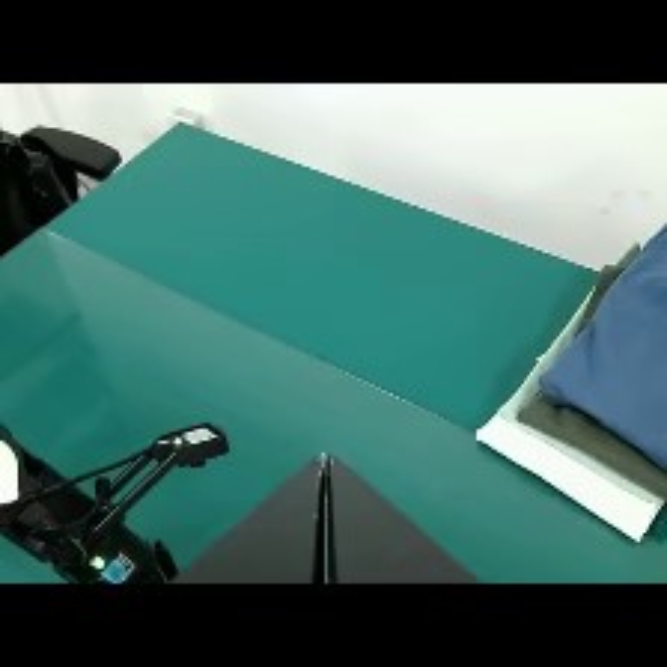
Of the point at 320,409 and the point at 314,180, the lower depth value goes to the point at 320,409.
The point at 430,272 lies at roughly nine hundred five millimetres from the camera.
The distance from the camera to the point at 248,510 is six hundred ninety-nine millimetres.
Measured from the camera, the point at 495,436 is seven hundred twenty-four millimetres away.
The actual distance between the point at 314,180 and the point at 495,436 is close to five hundred twenty-two millimetres.
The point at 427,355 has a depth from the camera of eight hundred fourteen millimetres.
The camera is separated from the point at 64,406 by eight hundred millimetres.
